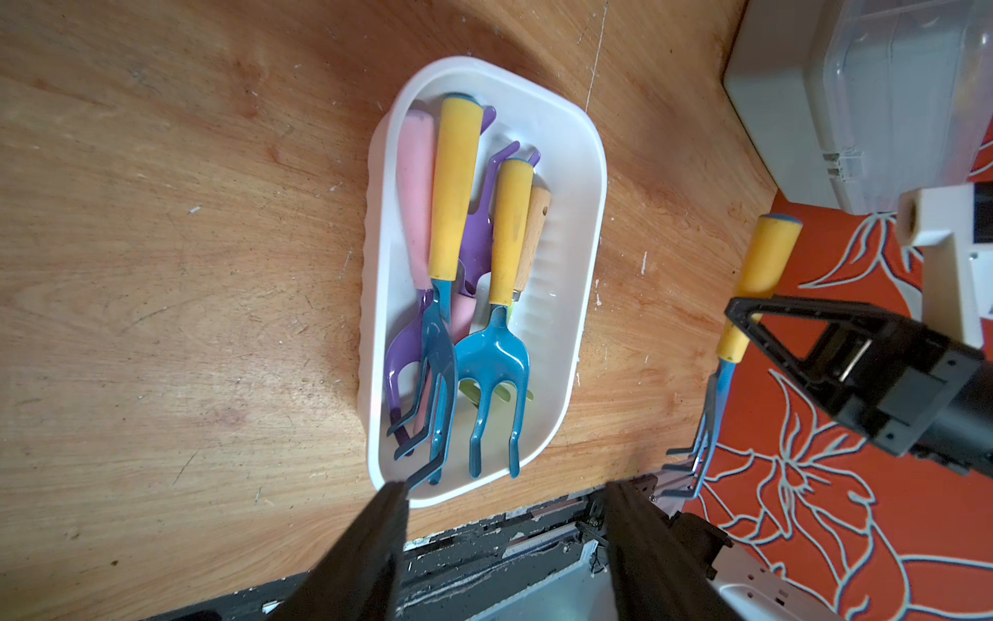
**Question:** Left or right: which way must the jaws travel to line up with the white storage box at (539,119)?
**Answer:** Right

**Question:** If you want to line up with the wooden handle at (539,195), is it a left or a right move?
**Answer:** Right

**Question:** How much up-down offset separates the white storage box at (539,119) from the TCP's approach line in the tool frame?
**Answer:** Up 8 cm

